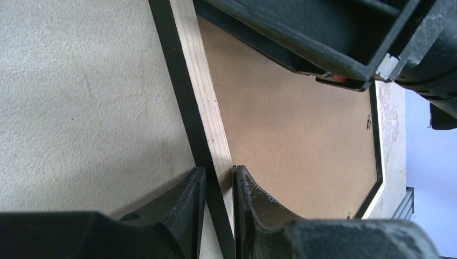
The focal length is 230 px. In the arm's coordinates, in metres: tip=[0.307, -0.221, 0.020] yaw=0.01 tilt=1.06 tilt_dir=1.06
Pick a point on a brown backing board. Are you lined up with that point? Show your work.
Brown backing board: at (300, 137)
Spot straight below the gripper: (219, 170)
Gap right in the picture: about 0.116 m
Gap up in the picture: about 0.022 m
Picture right, in the arm's axes = (cos(yaw), sin(yaw)) = (cos(0.01), sin(0.01)) = (1.000, 0.010)
Picture up, in the arm's axes = (-sin(yaw), cos(yaw)) = (-0.010, 1.000)
Move = gap right * picture right + gap up * picture up = 0.116 * (1.000, 0.010) + 0.022 * (-0.010, 1.000) = (0.116, 0.023) m
New position = tip + move = (0.307, -0.221) + (0.116, 0.023) = (0.423, -0.198) m
Distance to move = sqrt(0.116^2 + 0.023^2) = 0.118 m
Lined up (within 0.02 m)? 0.118 >= 0.02, so no
